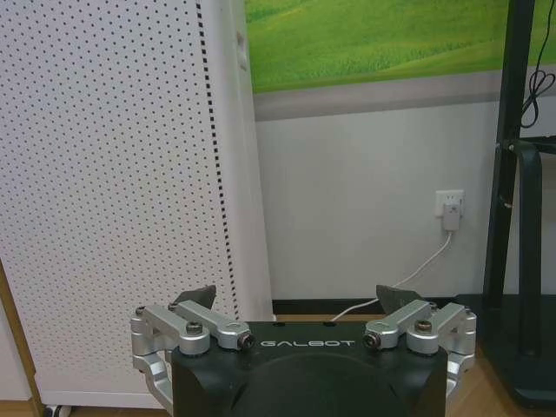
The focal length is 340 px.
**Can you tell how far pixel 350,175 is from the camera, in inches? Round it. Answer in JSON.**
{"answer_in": 43}

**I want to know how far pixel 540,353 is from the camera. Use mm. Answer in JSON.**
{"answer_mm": 832}

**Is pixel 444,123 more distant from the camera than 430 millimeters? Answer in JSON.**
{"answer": true}

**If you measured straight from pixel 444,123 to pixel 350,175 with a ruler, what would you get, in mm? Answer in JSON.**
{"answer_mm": 313}

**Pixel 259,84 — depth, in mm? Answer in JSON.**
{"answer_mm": 1041}

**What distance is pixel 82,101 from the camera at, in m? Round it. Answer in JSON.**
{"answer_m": 0.62}

